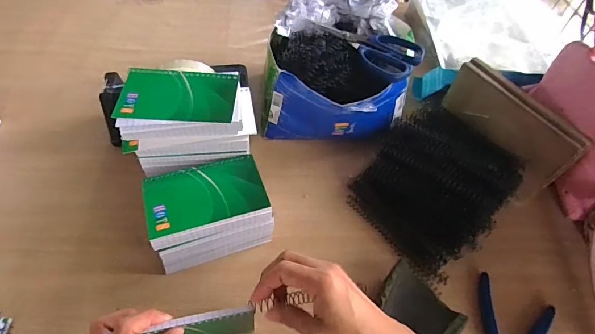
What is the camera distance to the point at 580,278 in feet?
1.562

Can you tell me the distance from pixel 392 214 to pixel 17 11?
89.1cm

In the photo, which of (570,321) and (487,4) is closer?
(570,321)

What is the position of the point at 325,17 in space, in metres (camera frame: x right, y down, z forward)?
(0.043, -0.228, 0.554)

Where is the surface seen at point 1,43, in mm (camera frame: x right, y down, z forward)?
(-573, -240, 700)

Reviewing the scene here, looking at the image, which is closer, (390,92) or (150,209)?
(150,209)

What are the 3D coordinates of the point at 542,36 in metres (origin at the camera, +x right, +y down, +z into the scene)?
(0.482, -0.257, 0.723)

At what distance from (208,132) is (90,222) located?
208 mm

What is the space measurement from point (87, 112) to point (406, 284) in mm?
533

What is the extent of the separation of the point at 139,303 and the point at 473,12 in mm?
807

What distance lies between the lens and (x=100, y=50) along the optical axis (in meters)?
0.701

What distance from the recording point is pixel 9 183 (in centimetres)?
50.6

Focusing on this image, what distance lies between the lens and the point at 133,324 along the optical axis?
316 mm

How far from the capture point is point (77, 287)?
16.78 inches

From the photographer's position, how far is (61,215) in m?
0.483

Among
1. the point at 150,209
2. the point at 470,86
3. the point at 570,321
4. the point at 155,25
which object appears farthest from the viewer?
the point at 155,25

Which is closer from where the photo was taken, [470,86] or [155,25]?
[470,86]

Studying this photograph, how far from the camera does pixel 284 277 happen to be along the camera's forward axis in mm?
330

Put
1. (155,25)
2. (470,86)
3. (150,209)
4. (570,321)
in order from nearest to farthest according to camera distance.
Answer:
(150,209)
(570,321)
(470,86)
(155,25)

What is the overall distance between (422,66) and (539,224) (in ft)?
1.148

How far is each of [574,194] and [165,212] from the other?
21.36 inches

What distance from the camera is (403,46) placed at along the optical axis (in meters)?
0.524

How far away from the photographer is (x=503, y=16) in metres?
0.759
